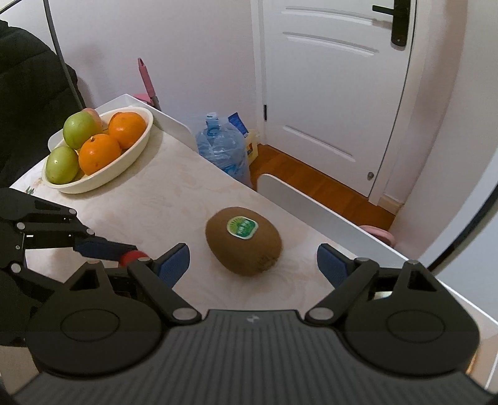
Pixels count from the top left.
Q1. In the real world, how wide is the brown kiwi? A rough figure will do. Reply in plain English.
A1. Side to side, the width of the brown kiwi is about 0.06 m.

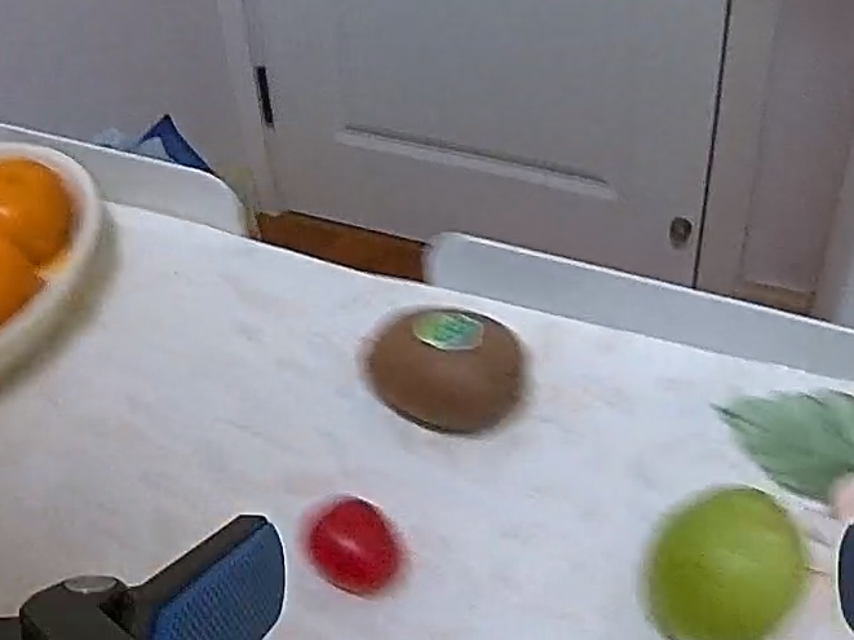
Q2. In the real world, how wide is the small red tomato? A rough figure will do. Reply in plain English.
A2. Side to side, the width of the small red tomato is about 0.04 m.

